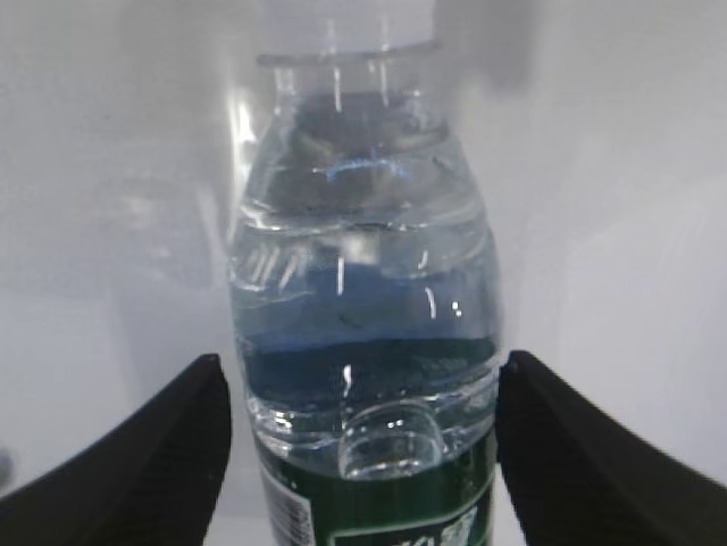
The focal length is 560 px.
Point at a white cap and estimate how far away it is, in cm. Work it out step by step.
Position in the image: (299, 27)
Edge pixels: (261, 28), (433, 28)
Size in pixels = 433 - 261 = 172 px
Real size ~ 3.9 cm
Depth = focal length * real size / size in pixels = 560 * 3.9 / 172 = 12.7 cm
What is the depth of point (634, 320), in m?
0.18
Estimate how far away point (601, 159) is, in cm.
15.2
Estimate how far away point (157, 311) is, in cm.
15.1
